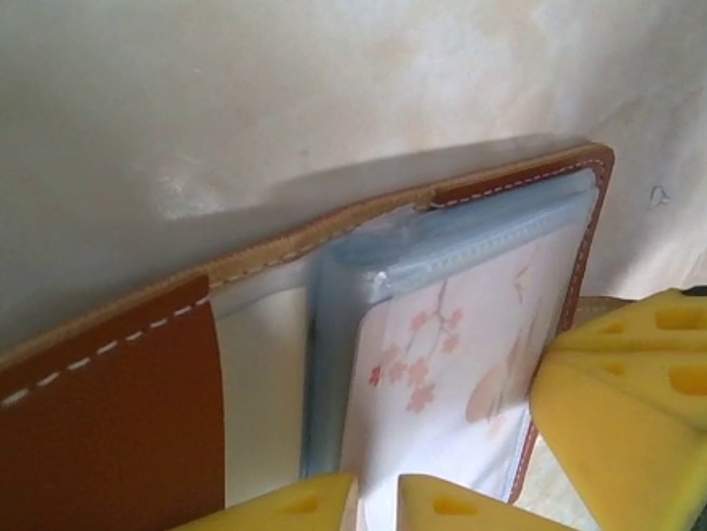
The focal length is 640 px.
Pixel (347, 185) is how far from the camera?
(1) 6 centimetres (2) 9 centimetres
2
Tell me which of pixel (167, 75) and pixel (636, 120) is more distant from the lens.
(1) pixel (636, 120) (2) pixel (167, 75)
1
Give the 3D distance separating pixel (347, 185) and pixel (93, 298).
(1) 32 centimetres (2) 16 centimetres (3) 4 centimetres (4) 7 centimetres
3
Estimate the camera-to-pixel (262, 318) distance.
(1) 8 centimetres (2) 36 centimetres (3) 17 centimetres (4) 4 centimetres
1
